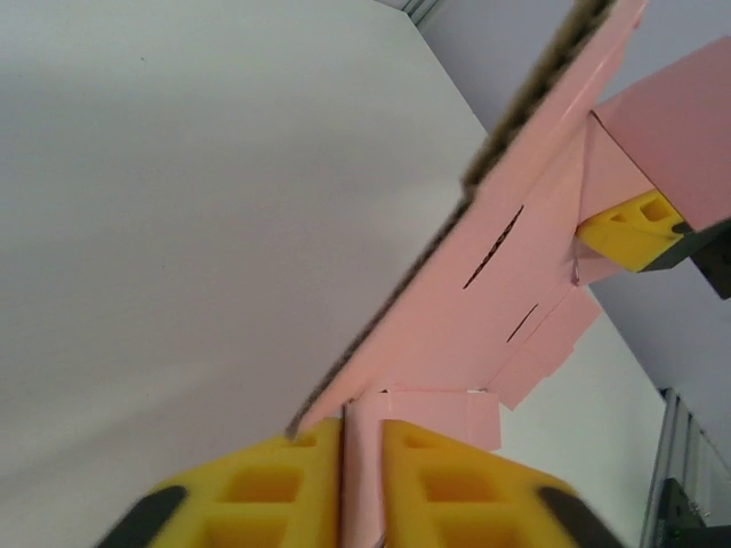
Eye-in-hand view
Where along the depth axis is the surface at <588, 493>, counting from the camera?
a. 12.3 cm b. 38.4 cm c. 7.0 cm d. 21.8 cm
b
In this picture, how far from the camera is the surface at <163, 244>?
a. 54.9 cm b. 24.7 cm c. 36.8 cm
b
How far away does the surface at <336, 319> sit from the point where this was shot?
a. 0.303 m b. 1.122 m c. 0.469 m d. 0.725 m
a
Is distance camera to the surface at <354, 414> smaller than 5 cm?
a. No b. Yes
a
